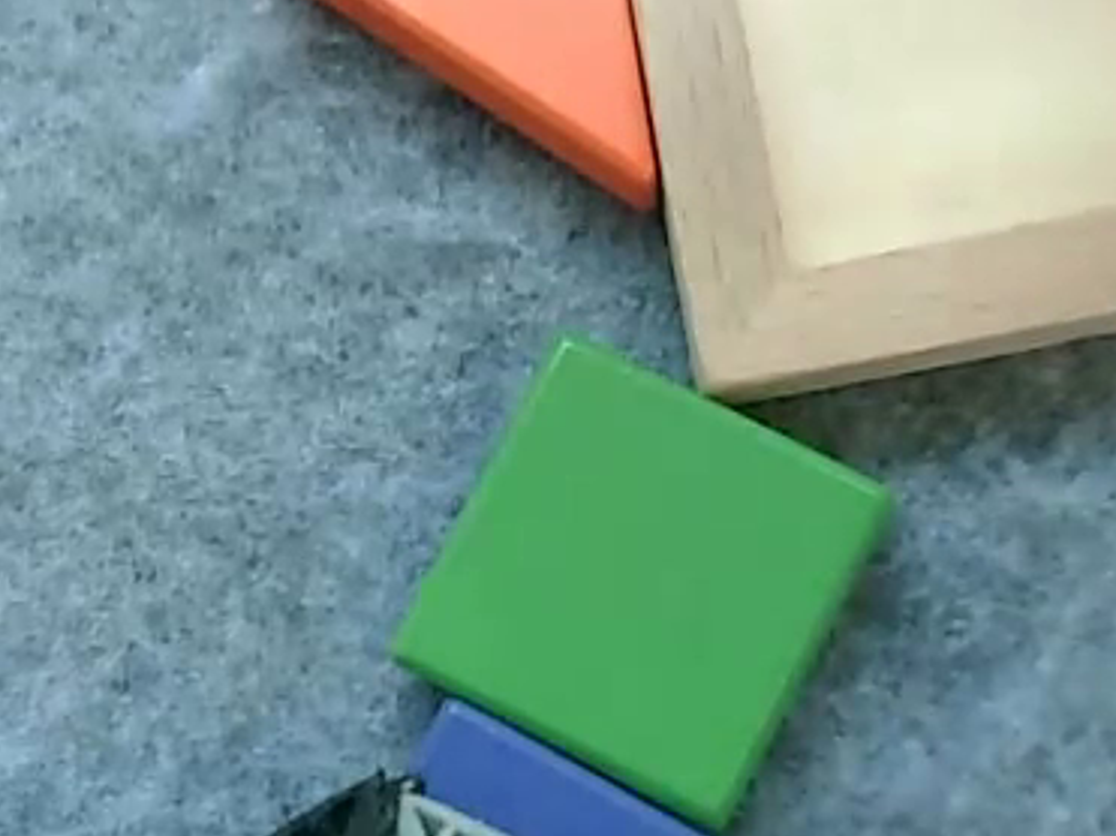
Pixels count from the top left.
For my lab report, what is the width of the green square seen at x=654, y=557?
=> Probably around 0.035 m.
